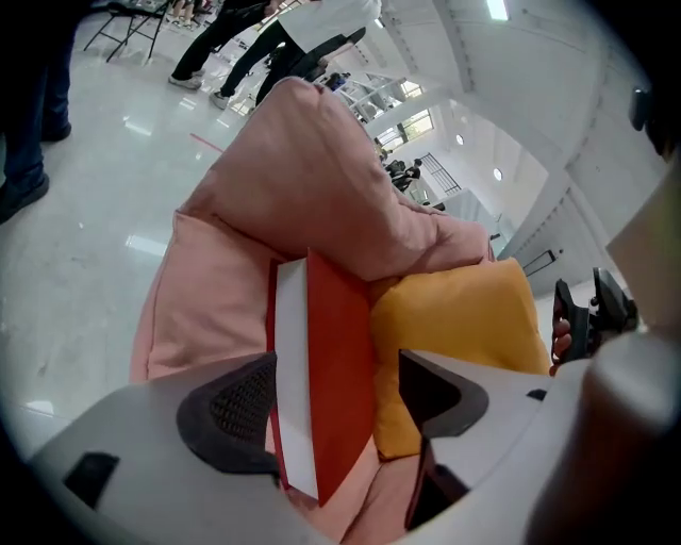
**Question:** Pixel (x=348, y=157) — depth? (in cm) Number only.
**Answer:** 12.1

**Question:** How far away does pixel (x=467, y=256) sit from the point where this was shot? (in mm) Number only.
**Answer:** 384

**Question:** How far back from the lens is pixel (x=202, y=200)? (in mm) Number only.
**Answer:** 105

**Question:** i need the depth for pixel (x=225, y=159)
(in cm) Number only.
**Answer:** 9.8

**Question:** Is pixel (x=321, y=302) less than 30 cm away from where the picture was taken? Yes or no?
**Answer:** Yes

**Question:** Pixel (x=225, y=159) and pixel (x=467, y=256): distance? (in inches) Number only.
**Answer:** 21.3

